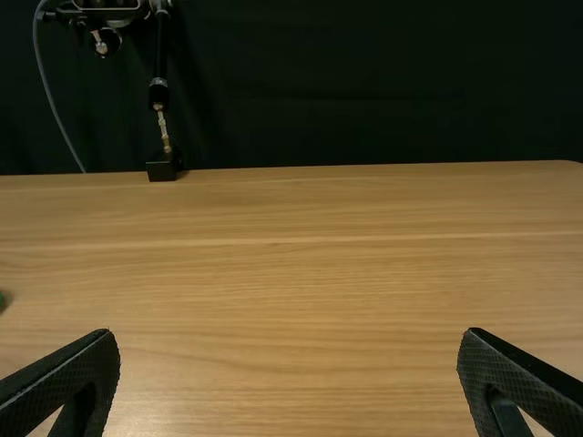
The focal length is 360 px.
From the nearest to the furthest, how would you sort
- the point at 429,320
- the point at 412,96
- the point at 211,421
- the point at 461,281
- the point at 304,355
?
the point at 211,421 → the point at 304,355 → the point at 429,320 → the point at 461,281 → the point at 412,96

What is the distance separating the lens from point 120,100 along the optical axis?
673 mm

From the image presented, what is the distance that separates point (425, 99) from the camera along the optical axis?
653 mm

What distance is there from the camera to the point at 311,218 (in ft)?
1.522

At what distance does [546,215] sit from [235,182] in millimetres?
437

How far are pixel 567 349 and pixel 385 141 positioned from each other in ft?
1.618

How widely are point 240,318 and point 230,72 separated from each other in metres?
0.500

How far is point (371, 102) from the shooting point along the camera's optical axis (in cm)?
66.2

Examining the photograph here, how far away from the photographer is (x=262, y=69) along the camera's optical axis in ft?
2.126

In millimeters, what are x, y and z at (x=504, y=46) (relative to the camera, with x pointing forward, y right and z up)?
(605, 378, 301)

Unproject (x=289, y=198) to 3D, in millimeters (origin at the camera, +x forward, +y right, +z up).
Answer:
(517, 5, 32)

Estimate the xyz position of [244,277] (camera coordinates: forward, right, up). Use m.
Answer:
(0.365, -0.042, -0.059)

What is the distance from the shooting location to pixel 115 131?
27.72 inches

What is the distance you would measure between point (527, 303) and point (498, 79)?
484 mm

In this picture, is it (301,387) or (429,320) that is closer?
(301,387)

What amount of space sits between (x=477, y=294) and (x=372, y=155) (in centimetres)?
42.9

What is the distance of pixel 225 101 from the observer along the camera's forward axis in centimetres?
67.9

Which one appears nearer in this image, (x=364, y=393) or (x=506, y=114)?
(x=364, y=393)

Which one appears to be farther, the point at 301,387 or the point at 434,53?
the point at 434,53

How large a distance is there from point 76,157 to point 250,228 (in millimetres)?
495

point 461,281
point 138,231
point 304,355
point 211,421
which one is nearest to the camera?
point 211,421

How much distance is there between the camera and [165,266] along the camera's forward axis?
1.267ft

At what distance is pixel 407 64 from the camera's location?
62.8 cm
